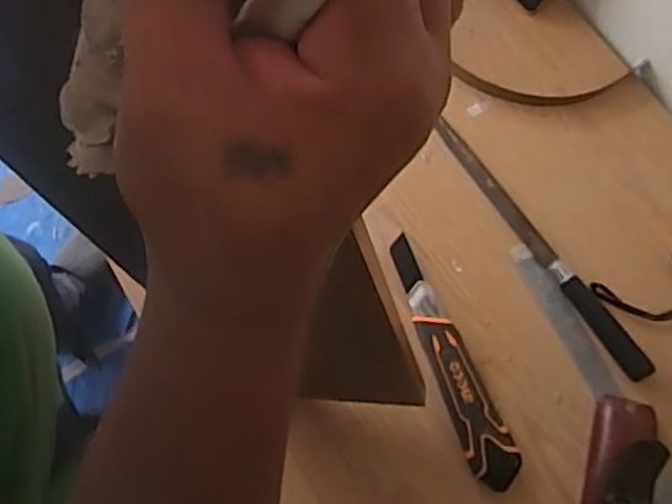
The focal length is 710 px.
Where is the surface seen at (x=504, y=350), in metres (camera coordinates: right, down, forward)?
(0.160, 0.093, 0.745)

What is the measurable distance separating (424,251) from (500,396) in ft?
0.508

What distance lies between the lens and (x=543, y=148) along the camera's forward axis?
2.660 ft

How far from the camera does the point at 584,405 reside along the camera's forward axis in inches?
28.63

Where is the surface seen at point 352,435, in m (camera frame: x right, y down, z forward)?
(0.011, 0.169, 0.703)

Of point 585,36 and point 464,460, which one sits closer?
point 464,460

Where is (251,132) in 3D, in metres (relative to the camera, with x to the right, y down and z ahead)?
(-0.019, -0.027, 0.156)

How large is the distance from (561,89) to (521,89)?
0.137ft

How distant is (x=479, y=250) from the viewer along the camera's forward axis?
29.93 inches

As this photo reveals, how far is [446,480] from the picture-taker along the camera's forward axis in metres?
0.698

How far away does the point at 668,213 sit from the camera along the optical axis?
0.807 meters

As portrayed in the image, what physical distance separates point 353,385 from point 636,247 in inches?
13.21

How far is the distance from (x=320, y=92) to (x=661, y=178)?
0.748 metres

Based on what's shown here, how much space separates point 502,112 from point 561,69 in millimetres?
80

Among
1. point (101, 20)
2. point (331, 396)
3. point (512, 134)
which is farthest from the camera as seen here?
point (512, 134)

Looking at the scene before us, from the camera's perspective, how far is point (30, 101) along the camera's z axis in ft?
0.950

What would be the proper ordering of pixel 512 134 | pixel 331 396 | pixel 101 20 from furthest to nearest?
pixel 512 134 → pixel 331 396 → pixel 101 20

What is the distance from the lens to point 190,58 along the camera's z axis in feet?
0.501

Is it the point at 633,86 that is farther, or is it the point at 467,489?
the point at 633,86

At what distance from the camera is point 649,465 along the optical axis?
0.684 m

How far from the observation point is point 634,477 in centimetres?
68.4

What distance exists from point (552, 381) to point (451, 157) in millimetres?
242
